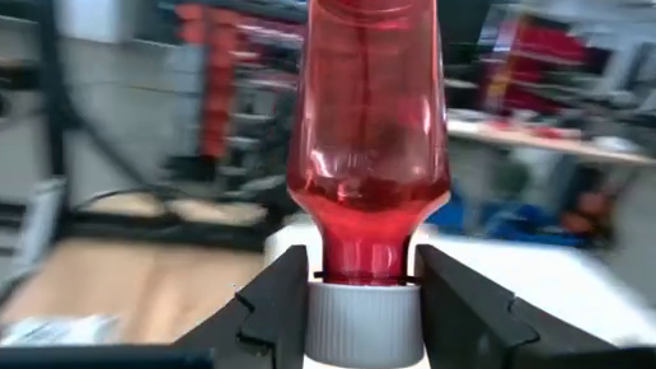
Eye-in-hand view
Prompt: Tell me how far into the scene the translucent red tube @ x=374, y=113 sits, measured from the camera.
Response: 10.1 cm.

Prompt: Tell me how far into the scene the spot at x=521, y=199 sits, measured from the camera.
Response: 279.5 cm.

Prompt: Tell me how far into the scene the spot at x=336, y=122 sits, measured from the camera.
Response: 10.1 cm.

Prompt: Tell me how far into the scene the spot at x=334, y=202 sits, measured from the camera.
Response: 9.7 cm.

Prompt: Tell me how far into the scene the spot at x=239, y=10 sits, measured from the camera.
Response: 209.6 cm.

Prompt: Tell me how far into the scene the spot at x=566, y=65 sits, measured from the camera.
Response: 368.1 cm.

